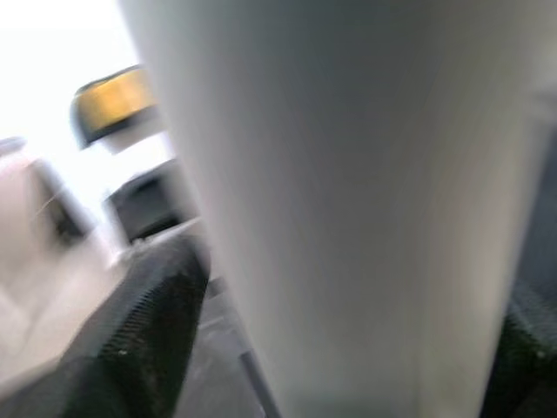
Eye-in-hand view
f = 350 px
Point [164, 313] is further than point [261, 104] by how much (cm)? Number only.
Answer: 2.5
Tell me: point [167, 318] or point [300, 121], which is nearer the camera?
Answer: point [300, 121]
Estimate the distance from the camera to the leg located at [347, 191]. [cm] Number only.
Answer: 4.4
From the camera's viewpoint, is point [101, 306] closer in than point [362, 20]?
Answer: no
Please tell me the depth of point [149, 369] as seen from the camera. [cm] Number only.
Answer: 6.1
